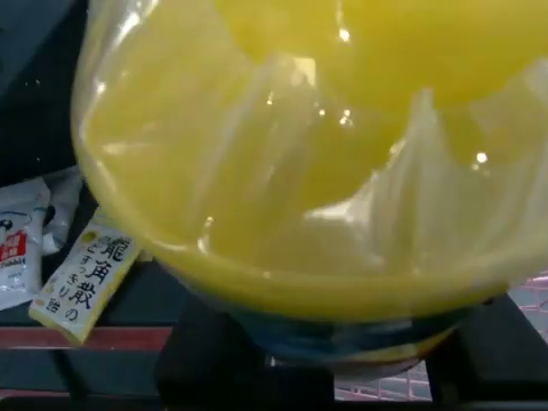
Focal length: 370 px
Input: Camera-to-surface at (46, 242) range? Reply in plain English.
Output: Relative to the camera, the surface at (46, 242) sits at a depth of 64.4 cm.
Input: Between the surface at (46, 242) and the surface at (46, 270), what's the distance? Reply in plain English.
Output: The distance of the surface at (46, 242) from the surface at (46, 270) is about 4.4 cm.
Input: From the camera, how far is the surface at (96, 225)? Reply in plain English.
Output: Relative to the camera, the surface at (96, 225) sits at a depth of 64.4 cm.
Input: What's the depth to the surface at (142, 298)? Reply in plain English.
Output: The estimated depth of the surface at (142, 298) from the camera is 56.3 cm.
